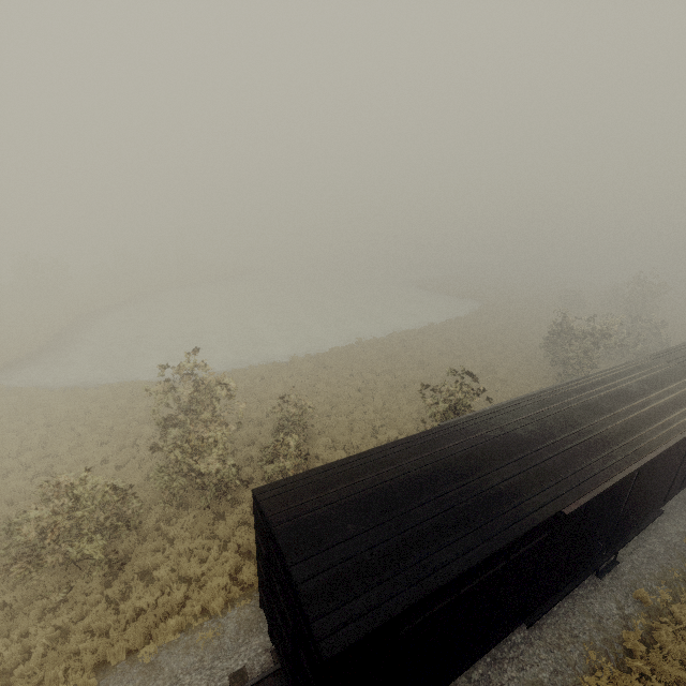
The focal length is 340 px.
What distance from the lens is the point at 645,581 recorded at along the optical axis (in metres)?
10.9

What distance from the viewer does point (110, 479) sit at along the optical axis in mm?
11383

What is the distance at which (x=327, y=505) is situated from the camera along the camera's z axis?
672 cm

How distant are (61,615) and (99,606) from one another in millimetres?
1265

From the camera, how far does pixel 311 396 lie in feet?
69.5

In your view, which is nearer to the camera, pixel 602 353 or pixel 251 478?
pixel 251 478

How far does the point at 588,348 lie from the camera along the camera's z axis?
22.5 meters

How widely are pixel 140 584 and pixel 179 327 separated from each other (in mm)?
29319

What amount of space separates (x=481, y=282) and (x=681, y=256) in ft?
110

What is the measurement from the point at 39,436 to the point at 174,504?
29.2 ft

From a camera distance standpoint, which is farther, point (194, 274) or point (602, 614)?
point (194, 274)

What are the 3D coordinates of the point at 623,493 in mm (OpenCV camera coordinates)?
(7425, 3989, 9086)

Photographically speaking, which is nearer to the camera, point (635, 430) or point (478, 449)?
point (478, 449)

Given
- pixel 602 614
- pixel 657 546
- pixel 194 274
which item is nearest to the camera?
pixel 602 614

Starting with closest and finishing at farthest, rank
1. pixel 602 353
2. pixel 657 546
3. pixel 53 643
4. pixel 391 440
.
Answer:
pixel 53 643 → pixel 657 546 → pixel 391 440 → pixel 602 353

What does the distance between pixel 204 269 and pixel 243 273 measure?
8.53 metres

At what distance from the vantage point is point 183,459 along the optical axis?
11914mm

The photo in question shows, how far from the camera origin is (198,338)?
33.1 metres

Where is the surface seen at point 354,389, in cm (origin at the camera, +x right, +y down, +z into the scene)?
(75, 310, 2278)
